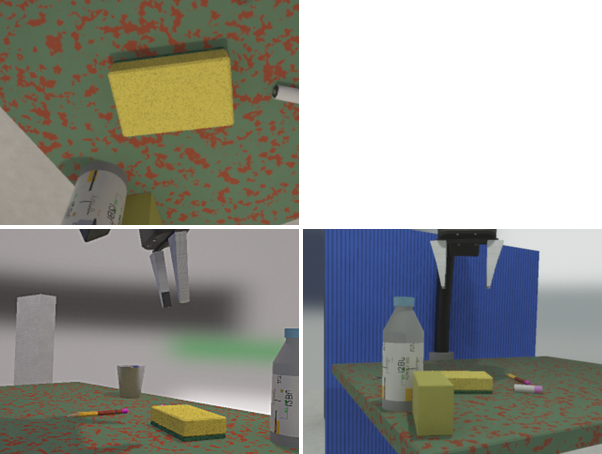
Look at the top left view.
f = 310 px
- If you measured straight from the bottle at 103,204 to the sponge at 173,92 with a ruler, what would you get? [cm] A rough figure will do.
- 13 cm.
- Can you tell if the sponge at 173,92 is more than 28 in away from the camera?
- Nope.
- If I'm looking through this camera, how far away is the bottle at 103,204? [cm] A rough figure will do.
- 33 cm.
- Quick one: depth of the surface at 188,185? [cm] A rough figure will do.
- 39 cm.
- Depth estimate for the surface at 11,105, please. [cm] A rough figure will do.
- 34 cm.
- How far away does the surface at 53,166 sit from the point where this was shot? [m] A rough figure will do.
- 1.62 m.
